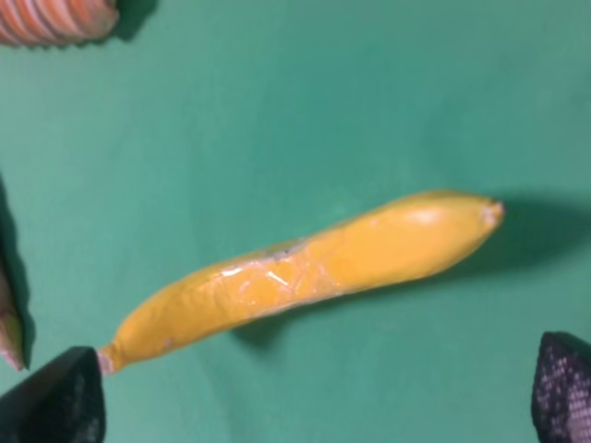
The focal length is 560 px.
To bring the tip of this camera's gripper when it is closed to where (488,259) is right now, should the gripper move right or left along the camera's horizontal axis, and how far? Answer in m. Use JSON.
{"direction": "right", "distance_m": 0.072}

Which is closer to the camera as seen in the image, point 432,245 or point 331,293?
point 432,245

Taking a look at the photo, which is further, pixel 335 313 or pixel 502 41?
pixel 335 313

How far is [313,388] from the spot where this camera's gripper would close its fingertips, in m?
0.16

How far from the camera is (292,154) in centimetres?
25.7

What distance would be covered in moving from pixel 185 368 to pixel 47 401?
0.22 metres

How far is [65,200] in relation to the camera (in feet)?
1.13

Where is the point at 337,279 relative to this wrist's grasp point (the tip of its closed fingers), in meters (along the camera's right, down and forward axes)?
(0.013, -0.009, 0.091)

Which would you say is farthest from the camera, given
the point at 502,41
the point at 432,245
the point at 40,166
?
the point at 40,166

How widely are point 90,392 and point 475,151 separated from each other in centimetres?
15.9

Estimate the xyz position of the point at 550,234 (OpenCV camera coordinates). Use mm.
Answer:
(92, 4, 207)

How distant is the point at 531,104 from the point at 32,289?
1.054ft

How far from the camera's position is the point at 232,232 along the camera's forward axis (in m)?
0.28

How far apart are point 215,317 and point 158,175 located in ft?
0.30

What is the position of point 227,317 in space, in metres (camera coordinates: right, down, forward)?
(-0.031, 0.042, 0.249)

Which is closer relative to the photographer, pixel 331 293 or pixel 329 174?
pixel 331 293

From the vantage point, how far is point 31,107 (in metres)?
0.35

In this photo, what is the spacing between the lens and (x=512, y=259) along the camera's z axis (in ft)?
0.70

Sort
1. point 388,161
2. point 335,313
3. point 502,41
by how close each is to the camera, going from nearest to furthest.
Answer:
point 502,41
point 388,161
point 335,313

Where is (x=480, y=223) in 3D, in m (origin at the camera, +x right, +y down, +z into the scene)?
(0.056, 0.000, 0.171)

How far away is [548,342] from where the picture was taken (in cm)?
12.0

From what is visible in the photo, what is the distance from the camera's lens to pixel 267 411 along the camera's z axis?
0.29m

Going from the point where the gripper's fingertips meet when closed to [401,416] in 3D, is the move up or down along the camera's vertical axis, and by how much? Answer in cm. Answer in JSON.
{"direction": "down", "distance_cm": 5.6}

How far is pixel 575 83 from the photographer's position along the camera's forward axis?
0.19 meters

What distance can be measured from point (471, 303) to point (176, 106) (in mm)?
171

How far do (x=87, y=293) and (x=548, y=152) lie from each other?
0.27 m

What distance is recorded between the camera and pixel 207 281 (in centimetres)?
25.0
